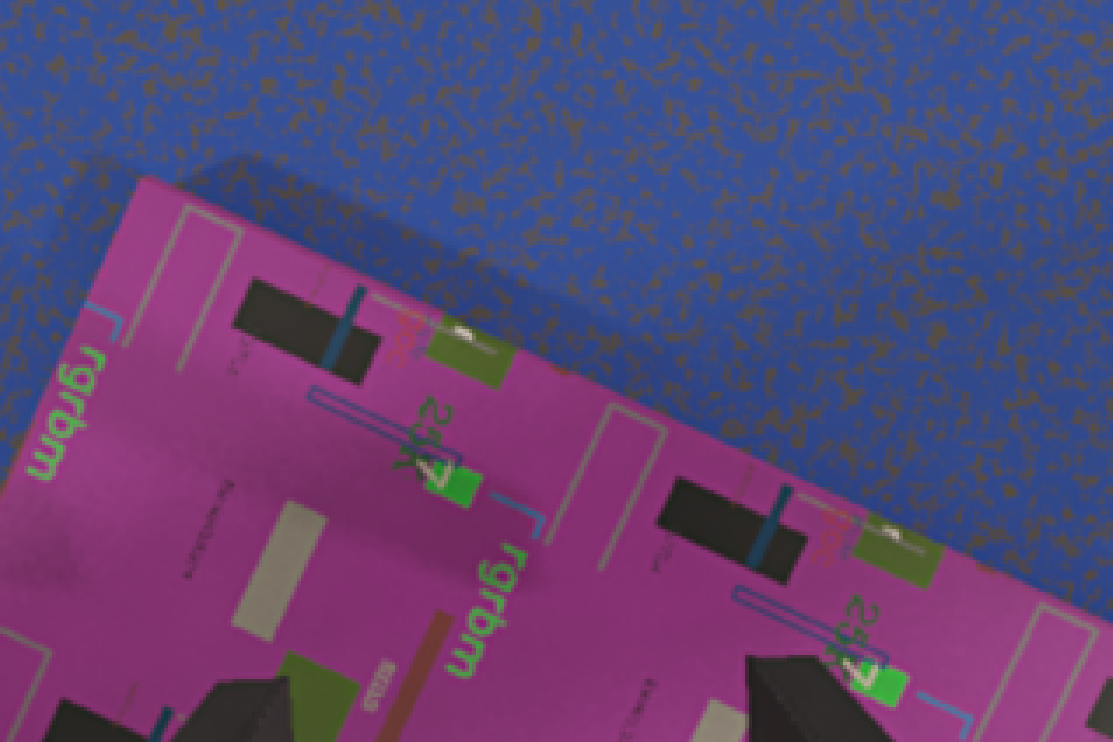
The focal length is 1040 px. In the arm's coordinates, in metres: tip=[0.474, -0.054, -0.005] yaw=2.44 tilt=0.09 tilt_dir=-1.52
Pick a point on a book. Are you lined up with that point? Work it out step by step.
Book: at (481, 698)
Going straight down, the gripper lands at: (532, 653)
Error right in the picture ~ -0.008 m
Error up in the picture ~ -0.007 m
Picture right, in the arm's axes = (cos(yaw), sin(yaw)) = (cos(2.44), sin(2.44)) = (-0.764, 0.645)
Picture up, in the arm's axes = (-sin(yaw), cos(yaw)) = (-0.645, -0.764)
Move = error right * picture right + error up * picture up = -0.008 * (-0.764, 0.645) + (-0.007) * (-0.645, -0.764) = (0.011, 0.000) m
Target = tip + move = (0.474, -0.054) + (0.011, 0.000) = (0.485, -0.054) m
Distance to move = sqrt(0.011**2 + 0.000**2) = 0.011 m
Lined up (within 0.02 m)? 0.011 < 0.02, so yes
